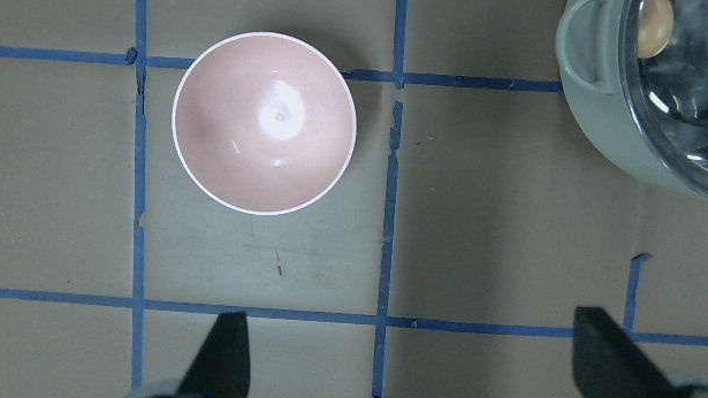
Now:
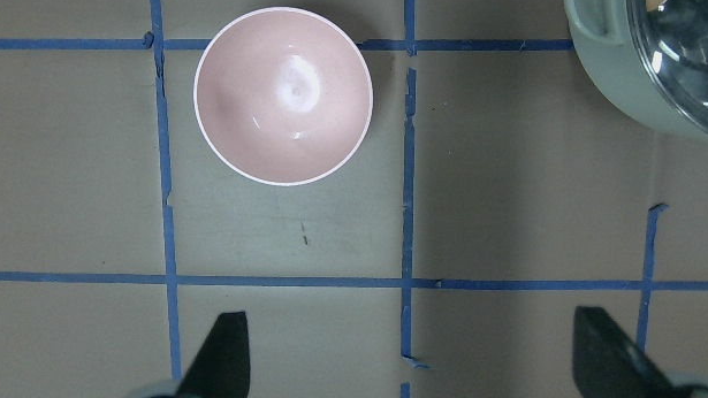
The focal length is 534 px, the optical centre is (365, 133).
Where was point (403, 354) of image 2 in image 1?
[374, 395]
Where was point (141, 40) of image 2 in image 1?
[123, 56]
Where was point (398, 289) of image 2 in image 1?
[373, 326]
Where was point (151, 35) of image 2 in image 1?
[134, 50]
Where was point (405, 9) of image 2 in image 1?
[395, 41]
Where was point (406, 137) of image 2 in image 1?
[389, 171]
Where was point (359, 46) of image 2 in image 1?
[346, 76]
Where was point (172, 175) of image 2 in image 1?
[145, 195]
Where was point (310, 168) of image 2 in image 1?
[288, 198]
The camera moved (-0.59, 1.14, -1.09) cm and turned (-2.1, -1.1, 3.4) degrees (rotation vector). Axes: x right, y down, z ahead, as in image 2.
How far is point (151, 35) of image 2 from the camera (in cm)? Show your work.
In image 1: (134, 50)
Lens distortion: small
With the camera's turn undone = (134, 50) rotated by (2.1, 1.1, -3.4) degrees = (140, 44)
Disparity in x = 140 − 151 = -11 px
Pixels from centre = 140 − 365 = -225 px
Depth = (focal length × move right − pixels from centre × move ahead) / disparity = (534 × (-0.59) − (-225) × (-1.09)) / (-11) = (-315.06 − 245.25) / (-11) = -560.31 / (-11) = 50.9 cm
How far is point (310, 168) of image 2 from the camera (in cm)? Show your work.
In image 1: (288, 198)
Lens distortion: small
With the camera's turn undone = (288, 198) rotated by (2.1, 1.1, -3.4) degrees = (302, 182)
Disparity in y = 182 − 168 = 14 px
Pixels from centre = 182 − 133 = 49 px
Depth = (focal length × move down − pixels from centre × move ahead) / disparity = (534 × 1.14 − 49 × (-1.09)) / 14 = (608.76 − (-53.41)) / 14 = 662.17 / 14 = 47.3 cm
